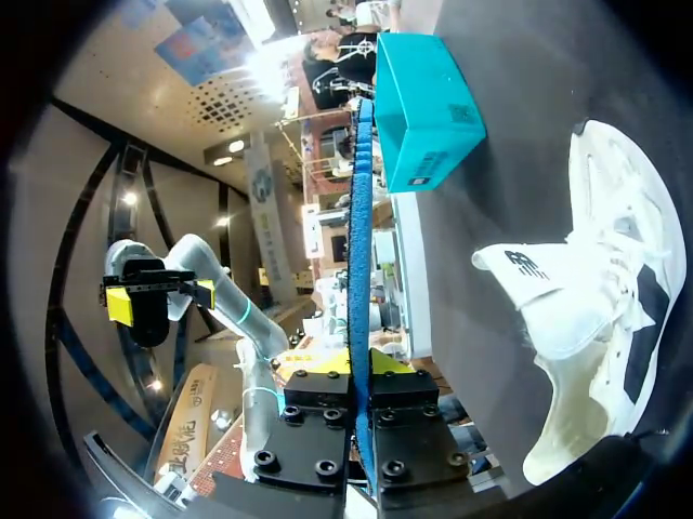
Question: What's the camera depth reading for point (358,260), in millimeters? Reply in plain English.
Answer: Roughly 79 mm from the viewpoint.

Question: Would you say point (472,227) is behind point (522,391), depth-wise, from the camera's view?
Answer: yep

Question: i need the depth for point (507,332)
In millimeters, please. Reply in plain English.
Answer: Roughly 328 mm from the viewpoint.

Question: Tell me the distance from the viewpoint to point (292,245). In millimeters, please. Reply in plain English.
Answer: 7106 mm.

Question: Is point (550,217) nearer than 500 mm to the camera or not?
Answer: yep

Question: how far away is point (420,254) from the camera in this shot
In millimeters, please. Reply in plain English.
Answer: The camera is 1326 mm from point (420,254).

